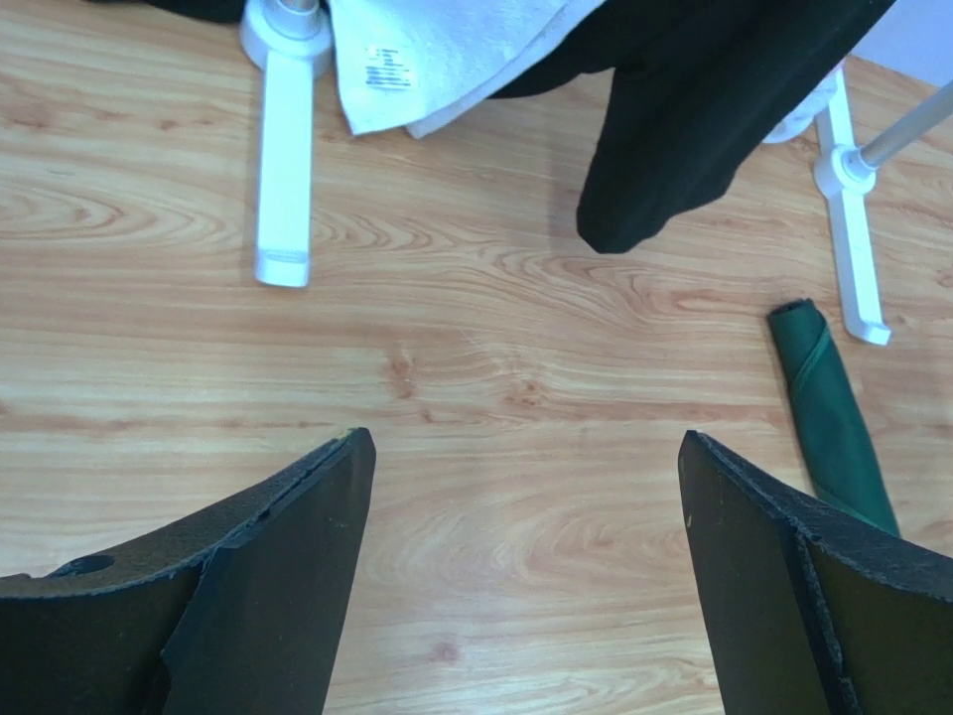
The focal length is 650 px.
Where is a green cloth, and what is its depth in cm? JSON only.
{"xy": [835, 443], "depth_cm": 53.5}
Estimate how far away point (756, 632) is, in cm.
9.9
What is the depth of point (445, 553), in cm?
39.6
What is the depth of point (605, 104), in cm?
55.9
